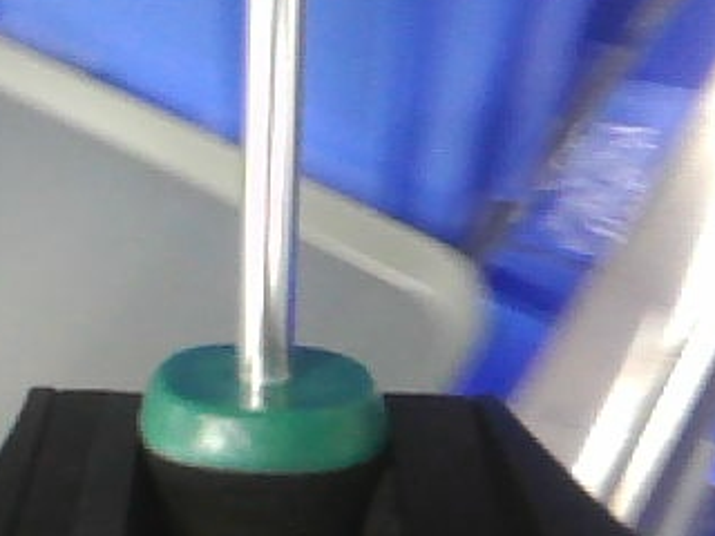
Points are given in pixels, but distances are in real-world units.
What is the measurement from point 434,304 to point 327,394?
0.268 m

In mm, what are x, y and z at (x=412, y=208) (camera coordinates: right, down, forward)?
(19, -20, 381)

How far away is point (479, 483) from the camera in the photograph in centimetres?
10.4

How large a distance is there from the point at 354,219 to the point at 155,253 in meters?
0.070

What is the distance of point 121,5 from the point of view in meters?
0.393

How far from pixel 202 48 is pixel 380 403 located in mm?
295

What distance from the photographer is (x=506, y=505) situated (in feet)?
0.328

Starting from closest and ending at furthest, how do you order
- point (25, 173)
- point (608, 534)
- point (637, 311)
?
point (608, 534)
point (637, 311)
point (25, 173)

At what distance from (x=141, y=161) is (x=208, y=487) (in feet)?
1.058

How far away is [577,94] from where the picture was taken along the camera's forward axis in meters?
0.432

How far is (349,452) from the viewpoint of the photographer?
10.4cm

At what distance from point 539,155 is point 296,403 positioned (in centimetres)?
31.9

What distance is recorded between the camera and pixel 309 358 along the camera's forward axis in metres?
0.114

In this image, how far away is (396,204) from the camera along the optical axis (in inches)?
15.10

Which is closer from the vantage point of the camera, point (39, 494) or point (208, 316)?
point (39, 494)

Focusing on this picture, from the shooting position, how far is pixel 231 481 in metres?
0.100

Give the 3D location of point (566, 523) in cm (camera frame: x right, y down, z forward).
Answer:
(1.6, 2.0, 9.2)

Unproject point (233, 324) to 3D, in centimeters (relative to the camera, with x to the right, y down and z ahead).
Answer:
(-4.1, 1.9, 37.0)

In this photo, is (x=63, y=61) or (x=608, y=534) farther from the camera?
(x=63, y=61)

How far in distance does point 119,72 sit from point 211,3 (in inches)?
2.71

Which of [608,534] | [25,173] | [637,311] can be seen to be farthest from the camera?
[25,173]

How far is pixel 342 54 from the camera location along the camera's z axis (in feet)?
1.152

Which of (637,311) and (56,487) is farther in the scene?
(637,311)
